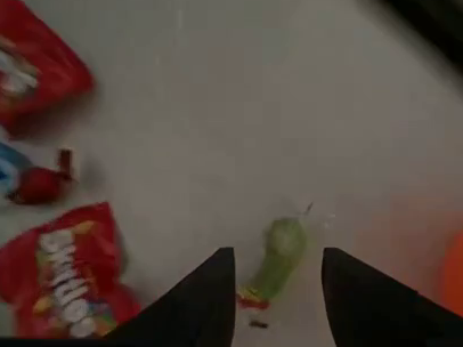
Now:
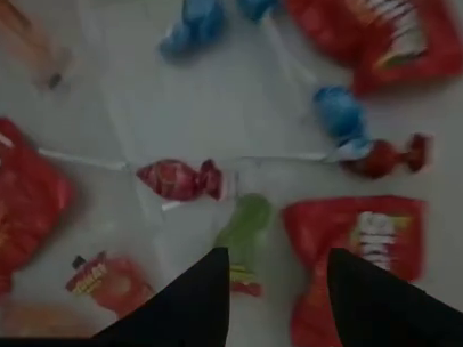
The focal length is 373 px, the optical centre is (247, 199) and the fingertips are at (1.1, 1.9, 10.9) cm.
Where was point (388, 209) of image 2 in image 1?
[70, 222]
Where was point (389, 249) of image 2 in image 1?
[75, 256]
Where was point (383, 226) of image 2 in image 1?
[64, 240]
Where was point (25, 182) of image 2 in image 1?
out of view
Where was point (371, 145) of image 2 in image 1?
[17, 176]
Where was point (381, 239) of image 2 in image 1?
[65, 251]
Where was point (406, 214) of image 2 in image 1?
[87, 219]
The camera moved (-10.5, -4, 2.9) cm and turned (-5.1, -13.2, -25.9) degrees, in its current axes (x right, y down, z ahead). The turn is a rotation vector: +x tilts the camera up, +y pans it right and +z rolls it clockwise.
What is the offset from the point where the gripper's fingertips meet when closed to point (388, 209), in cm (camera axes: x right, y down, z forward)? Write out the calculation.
Match in image 1: (70, 222)
Lens distortion: small
With the camera's turn undone = (70, 222) rotated by (5.1, 13.2, 25.9) degrees = (177, 133)
Shift in x = 177 − 388 = -211 px
Pixels from centre = 177 − 247 = -70 px
Depth = (focal length × move right − pixels from centre × move ahead) ÷ shift = (373 × (-10.5) − (-70) × 2.9) ÷ (-211) = (-3916.5 − (-203)) ÷ (-211) = -3713.5 ÷ (-211) = 17.6 cm
Right of the camera = (x − centre x) × depth ÷ focal length = (388 − 247) × 17.6 ÷ 373 = 6.7 cm
Down from the camera = (y − centre y) × depth ÷ focal length = (209 − 199) × 17.6 ÷ 373 = 0.5 cm
From the fingertips = (right, down, depth) − fingertips = (6.7, 0.5, 17.6) − (1.1, 1.9, 10.9) = (5.6, -1.4, 6.7) cm
Between the fingers? no
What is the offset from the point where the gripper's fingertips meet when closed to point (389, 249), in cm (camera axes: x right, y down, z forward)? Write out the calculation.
Match in image 1: (75, 256)
Lens distortion: small
With the camera's turn undone = (75, 256) rotated by (5.1, 13.2, 25.9) degrees = (169, 164)
Shift in x = 169 − 389 = -220 px
Pixels from centre = 169 − 247 = -78 px
Depth = (focal length × move right − pixels from centre × move ahead) ÷ shift = (373 × (-10.5) − (-78) × 2.9) ÷ (-220) = (-3916.5 − (-226.2)) ÷ (-220) = -3690.3 ÷ (-220) = 16.8 cm
Right of the camera = (x − centre x) × depth ÷ focal length = (389 − 247) × 16.8 ÷ 373 = 6.4 cm
Down from the camera = (y − centre y) × depth ÷ focal length = (249 − 199) × 16.8 ÷ 373 = 2.3 cm
From the fingertips = (right, down, depth) − fingertips = (6.4, 2.3, 16.8) − (1.1, 1.9, 10.9) = (5.3, 0.4, 5.9) cm
Between the fingers? no
